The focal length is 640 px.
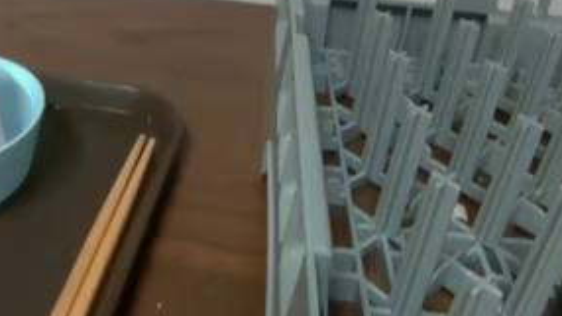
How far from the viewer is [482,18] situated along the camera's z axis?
0.470 meters

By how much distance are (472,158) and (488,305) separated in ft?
0.573

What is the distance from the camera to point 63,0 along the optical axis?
0.563 meters

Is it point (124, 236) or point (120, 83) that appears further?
point (120, 83)

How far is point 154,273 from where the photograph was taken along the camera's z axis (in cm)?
32.1

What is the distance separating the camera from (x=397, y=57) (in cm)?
34.8

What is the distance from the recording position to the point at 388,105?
361mm

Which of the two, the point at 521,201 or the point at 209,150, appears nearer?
the point at 521,201

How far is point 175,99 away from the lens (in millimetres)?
454

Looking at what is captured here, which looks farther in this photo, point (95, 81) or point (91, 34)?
point (91, 34)

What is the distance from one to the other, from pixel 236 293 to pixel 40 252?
0.100 meters

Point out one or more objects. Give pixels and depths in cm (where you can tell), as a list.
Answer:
- grey dishwasher rack (281,167)
- wooden chopsticks (97,250): 31.7 cm

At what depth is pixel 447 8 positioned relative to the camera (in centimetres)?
45.4

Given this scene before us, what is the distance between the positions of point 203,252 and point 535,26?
0.938 ft

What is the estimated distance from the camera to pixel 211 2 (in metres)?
0.596

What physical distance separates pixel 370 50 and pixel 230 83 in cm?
10.6

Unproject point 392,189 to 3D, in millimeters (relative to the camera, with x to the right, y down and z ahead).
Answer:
(55, 15, 332)

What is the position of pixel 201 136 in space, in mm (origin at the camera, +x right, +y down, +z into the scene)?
(-53, -15, 420)
